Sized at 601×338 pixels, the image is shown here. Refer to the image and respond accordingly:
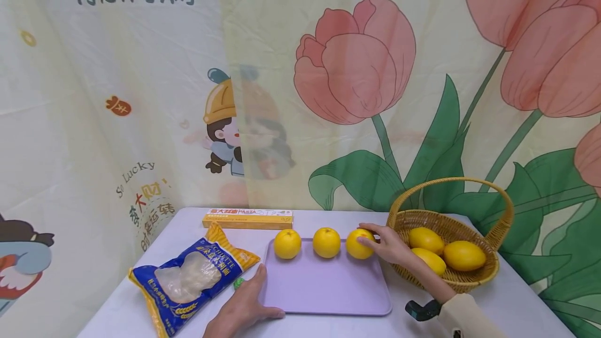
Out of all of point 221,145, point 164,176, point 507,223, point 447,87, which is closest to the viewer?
point 507,223

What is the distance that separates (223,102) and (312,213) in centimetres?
48.9

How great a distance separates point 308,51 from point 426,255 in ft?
1.952

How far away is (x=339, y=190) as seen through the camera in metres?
0.746

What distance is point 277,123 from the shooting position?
24.18 inches

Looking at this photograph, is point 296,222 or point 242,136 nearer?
point 242,136

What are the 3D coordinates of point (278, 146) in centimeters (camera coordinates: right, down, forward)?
(-7.0, -7.5, 65.5)

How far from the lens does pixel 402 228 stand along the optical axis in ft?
2.258

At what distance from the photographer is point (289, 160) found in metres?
0.687

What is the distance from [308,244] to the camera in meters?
0.647

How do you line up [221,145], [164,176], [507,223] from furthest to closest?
[164,176], [221,145], [507,223]

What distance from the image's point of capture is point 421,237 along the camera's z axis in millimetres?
587

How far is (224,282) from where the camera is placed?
0.516 m

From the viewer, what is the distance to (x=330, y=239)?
0.580m

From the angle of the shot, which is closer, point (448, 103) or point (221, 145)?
point (448, 103)

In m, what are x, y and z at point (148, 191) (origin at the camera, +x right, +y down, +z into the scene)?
(-0.527, 0.082, 0.759)

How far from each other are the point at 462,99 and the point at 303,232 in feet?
1.962

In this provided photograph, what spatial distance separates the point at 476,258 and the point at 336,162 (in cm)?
43.2

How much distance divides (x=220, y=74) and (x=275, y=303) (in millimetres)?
618

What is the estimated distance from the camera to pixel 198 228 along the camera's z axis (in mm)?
698

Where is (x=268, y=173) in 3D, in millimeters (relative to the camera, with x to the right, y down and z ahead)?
(-106, 15, 715)

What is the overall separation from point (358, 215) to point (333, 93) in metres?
0.552

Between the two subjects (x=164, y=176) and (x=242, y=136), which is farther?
(x=164, y=176)
